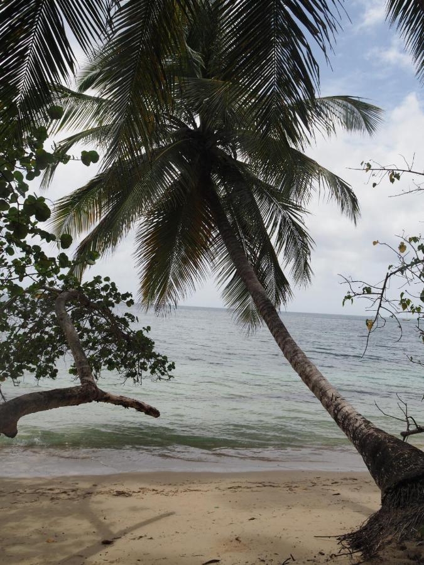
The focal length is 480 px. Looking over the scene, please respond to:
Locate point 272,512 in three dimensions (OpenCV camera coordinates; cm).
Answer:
(78, 294, 612)

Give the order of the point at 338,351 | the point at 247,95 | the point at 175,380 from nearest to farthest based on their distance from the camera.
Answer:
the point at 247,95 → the point at 175,380 → the point at 338,351

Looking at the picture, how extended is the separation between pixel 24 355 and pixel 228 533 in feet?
9.93

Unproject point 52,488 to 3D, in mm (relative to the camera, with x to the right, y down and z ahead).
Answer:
(-2372, 3068, 7141)

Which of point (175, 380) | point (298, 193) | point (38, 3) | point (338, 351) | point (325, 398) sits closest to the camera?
point (38, 3)

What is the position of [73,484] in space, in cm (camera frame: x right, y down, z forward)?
(-216, 314, 747)

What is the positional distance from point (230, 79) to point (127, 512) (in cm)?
525

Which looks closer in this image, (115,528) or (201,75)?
(115,528)

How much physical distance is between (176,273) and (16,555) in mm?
5962

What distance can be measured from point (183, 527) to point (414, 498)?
9.25 feet

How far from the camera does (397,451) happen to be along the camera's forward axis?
421cm

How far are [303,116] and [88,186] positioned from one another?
5.41 m

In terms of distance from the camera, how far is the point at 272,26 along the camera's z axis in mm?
3891

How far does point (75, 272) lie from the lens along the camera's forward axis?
920 centimetres

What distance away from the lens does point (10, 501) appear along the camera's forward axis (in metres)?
6.45

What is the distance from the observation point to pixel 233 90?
466 cm

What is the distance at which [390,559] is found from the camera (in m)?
3.95

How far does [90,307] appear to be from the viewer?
5676mm

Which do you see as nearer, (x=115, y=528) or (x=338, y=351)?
(x=115, y=528)

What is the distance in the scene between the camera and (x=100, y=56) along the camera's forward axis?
476 centimetres

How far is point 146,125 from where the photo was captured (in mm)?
4273

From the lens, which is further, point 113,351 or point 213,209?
point 213,209

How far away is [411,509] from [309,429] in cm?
907
